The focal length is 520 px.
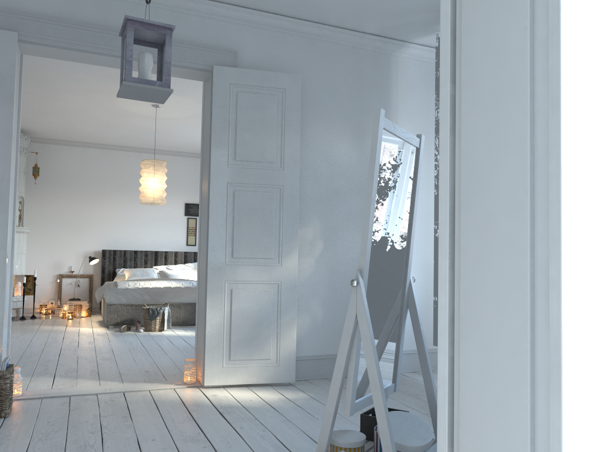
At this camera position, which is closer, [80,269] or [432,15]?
[432,15]

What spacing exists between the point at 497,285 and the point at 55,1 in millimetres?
3571

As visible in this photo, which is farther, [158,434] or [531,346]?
[158,434]

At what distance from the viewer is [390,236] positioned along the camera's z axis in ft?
6.95

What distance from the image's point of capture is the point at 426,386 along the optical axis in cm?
226

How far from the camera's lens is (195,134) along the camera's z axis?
7.96 meters

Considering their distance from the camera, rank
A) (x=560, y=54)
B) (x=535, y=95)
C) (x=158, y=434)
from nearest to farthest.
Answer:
1. (x=560, y=54)
2. (x=535, y=95)
3. (x=158, y=434)

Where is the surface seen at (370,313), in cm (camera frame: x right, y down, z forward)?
(27, 30, 202)

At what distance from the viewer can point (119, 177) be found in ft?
29.3

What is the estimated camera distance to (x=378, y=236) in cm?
202

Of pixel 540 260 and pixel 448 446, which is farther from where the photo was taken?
pixel 448 446

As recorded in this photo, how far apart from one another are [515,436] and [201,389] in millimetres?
2939

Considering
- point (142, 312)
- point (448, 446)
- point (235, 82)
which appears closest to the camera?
point (448, 446)

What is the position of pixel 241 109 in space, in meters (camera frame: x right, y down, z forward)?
(-0.44, -0.93, 3.87)

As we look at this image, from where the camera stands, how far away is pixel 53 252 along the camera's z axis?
27.9 ft

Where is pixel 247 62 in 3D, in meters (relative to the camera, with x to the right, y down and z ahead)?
(-0.42, -1.33, 4.01)

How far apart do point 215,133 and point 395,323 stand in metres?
2.19

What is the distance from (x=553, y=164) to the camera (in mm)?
1014

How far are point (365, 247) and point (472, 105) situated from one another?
0.78 metres

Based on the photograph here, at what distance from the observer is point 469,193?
1.23m

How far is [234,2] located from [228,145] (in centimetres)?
105

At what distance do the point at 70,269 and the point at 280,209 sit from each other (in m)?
5.97

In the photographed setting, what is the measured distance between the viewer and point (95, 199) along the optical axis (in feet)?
28.8
